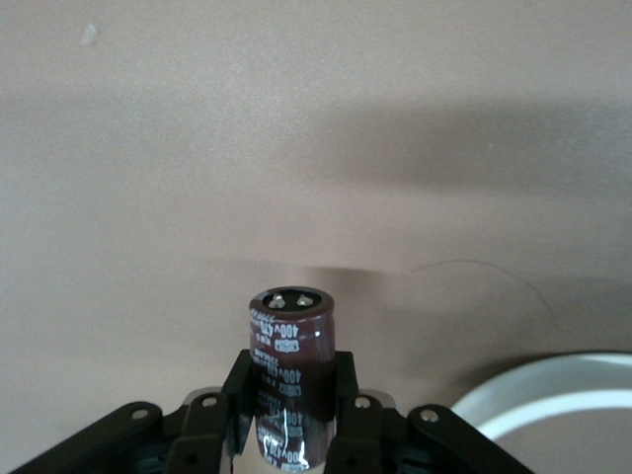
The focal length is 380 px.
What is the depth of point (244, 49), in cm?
15.6
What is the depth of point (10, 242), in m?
0.21
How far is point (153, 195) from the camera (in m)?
0.18
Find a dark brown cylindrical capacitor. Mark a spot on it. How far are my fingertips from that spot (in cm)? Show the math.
Where the fingertips would meet: pixel (295, 385), depth: about 16.4 cm
Dark brown cylindrical capacitor: pixel (292, 340), depth: about 12.7 cm
Ahead = object depth - fingertip depth = 12.7 - 16.4 = -3.7 cm
Right of the fingertips: about 0.2 cm
Down from the fingertips: about -2.9 cm
Straight-line distance = sqrt(ahead^2 + right^2 + down^2) = sqrt((-3.7)^2 + 0.2^2 + (-2.9)^2) = 4.7 cm
